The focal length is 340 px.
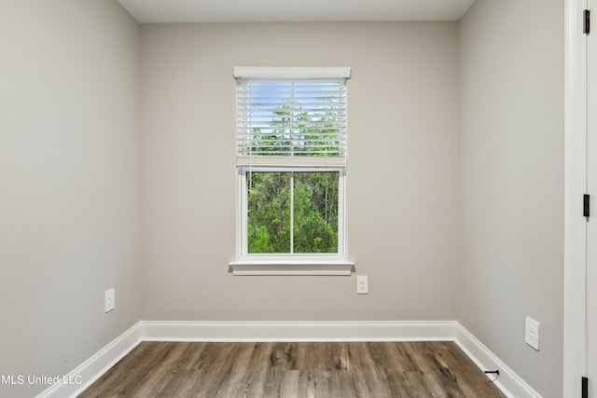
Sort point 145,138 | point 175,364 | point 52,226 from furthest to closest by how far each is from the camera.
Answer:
1. point 145,138
2. point 175,364
3. point 52,226

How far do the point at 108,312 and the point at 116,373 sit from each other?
1.21ft

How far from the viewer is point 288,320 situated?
2.54m

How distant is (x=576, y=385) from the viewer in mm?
1439

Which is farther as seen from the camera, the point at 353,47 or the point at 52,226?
the point at 353,47

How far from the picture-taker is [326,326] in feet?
8.29

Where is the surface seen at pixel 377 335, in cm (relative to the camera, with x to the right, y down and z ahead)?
(59, 102, 252)

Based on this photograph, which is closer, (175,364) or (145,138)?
(175,364)

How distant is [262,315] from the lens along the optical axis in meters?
2.55

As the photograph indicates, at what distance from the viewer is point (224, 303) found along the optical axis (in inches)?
100

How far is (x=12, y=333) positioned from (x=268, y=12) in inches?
92.8

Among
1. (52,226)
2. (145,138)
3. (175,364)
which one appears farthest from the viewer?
(145,138)

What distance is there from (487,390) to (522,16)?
6.72ft

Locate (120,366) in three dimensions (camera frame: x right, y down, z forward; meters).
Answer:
(-1.14, 1.08, 2.16)

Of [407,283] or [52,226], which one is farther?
[407,283]

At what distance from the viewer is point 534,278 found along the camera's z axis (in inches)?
66.0

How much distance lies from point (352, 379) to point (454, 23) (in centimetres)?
259

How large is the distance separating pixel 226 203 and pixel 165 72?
1093 millimetres

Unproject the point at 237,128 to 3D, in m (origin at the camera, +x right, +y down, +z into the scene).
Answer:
(-0.47, -0.54, 2.57)

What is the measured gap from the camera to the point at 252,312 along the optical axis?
2549mm

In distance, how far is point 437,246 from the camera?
8.34 feet

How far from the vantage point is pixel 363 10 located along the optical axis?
2.38 m

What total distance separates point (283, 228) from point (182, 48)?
1.57m
